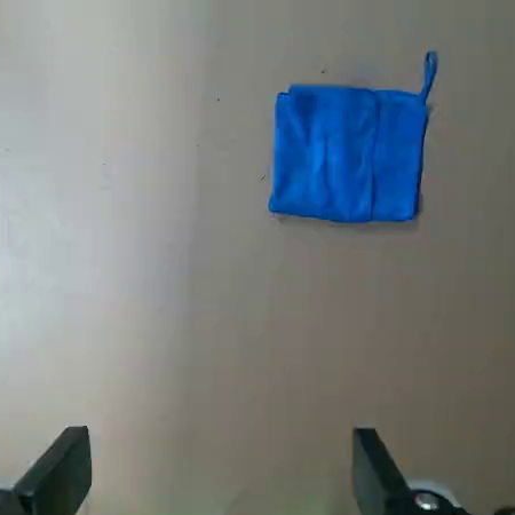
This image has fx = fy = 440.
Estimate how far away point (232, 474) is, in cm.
62.4
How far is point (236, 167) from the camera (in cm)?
52.4
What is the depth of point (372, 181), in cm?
51.4
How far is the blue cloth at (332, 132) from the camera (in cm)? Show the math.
Actual size ~ 16.9 cm
Edges: (276, 129), (424, 139)
Size in the image = sqrt((424 - 276)**2 + (139 - 129)**2) = 148 px
Depth = focal length * actual size / size in the image = 440 * 16.9 / 148 = 50.2 cm
